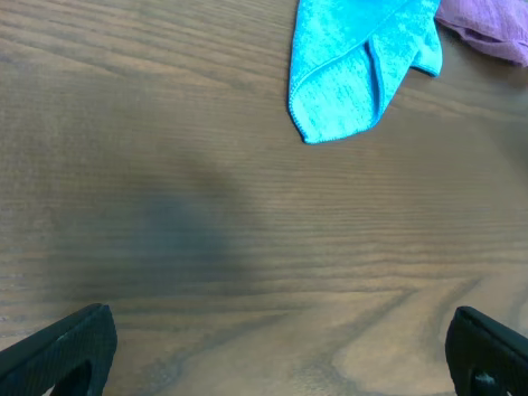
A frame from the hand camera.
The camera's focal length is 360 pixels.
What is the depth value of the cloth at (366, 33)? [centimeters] around 39.2 centimetres
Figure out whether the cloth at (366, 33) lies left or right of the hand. right
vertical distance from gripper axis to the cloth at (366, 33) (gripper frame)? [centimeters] up by 5.7 centimetres
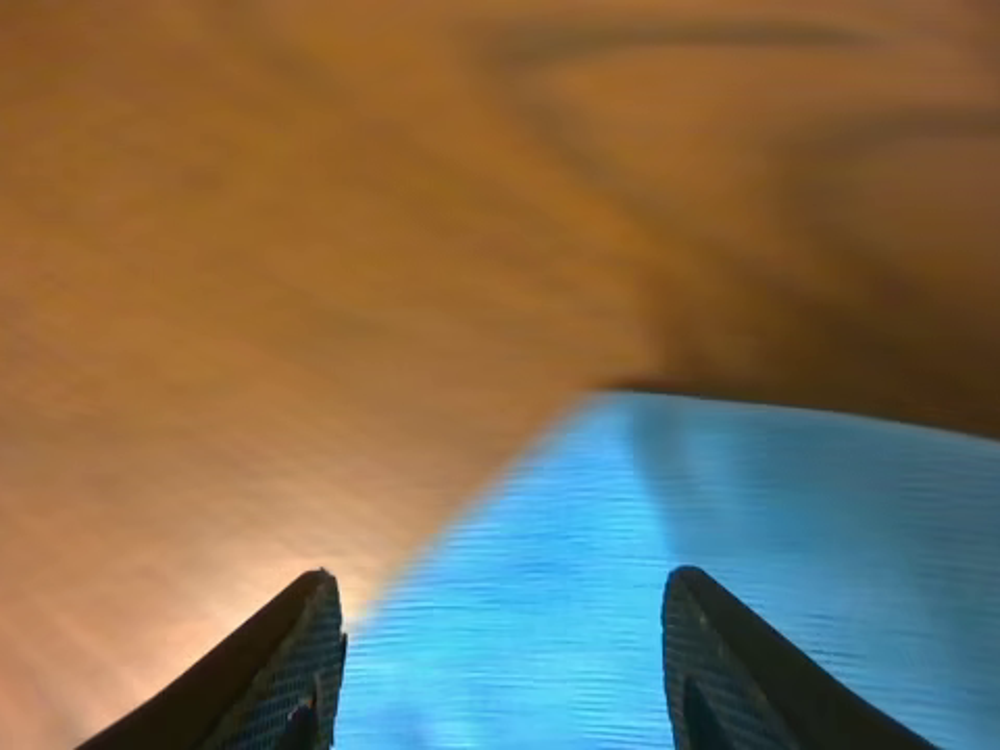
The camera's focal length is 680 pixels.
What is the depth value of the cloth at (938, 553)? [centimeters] around 16.6 centimetres
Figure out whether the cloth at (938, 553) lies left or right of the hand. right
